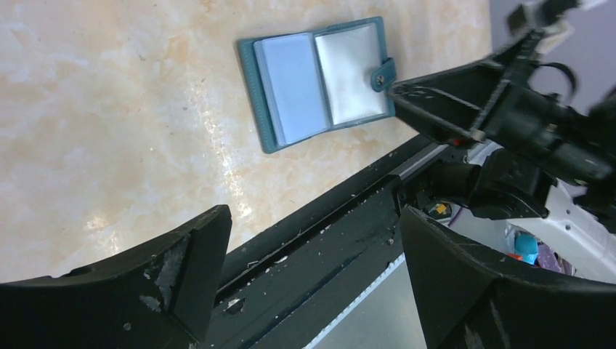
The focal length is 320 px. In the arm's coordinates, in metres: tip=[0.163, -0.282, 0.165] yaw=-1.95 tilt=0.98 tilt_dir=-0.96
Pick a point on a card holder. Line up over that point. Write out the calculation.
Card holder: at (351, 74)
Where the gripper would land: (199, 182)
Gap right in the image ≈ 0.144 m
Gap up in the image ≈ 0.103 m
Image right, in the arm's axes = (cos(yaw), sin(yaw)) = (cos(-1.95), sin(-1.95)) = (-0.370, -0.929)
Image up, in the arm's axes = (-sin(yaw), cos(yaw)) = (0.929, -0.370)
Move = gap right × image right + gap up × image up = 0.144 × (-0.370, -0.929) + 0.103 × (0.929, -0.370) = (0.042, -0.172) m
Target = tip + move = (0.163, -0.282) + (0.042, -0.172) = (0.205, -0.454) m
Length of the move = √(0.042² + (-0.172)²) = 0.177 m
Lined up to begin with (within 0.02 m)? 0.177 ≥ 0.02, so no
